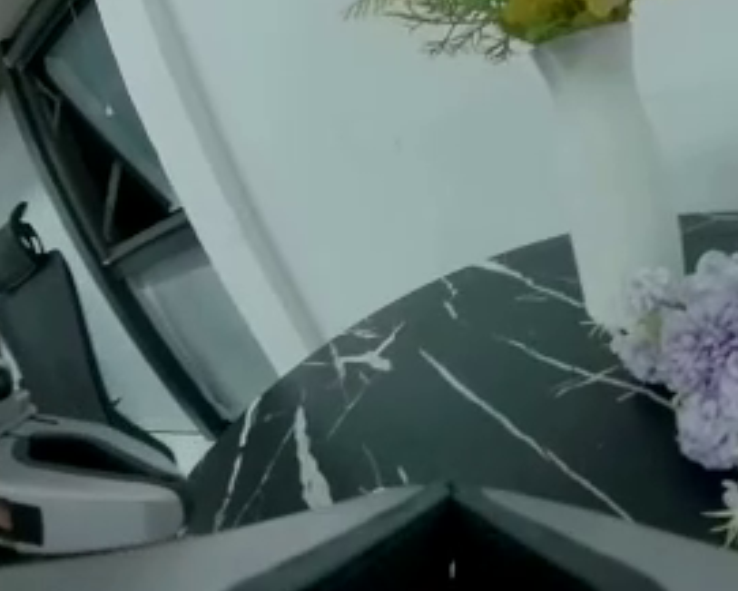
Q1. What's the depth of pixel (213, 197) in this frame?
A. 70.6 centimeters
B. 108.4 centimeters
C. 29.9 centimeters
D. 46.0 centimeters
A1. A. 70.6 centimeters

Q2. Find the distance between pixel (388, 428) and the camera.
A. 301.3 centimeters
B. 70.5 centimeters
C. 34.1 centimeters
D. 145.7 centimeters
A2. C. 34.1 centimeters

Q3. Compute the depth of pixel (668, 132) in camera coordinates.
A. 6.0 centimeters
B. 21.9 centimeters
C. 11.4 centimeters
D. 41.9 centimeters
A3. D. 41.9 centimeters

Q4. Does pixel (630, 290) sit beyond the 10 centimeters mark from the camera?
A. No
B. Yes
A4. B. Yes

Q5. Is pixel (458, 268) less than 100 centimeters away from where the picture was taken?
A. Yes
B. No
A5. A. Yes

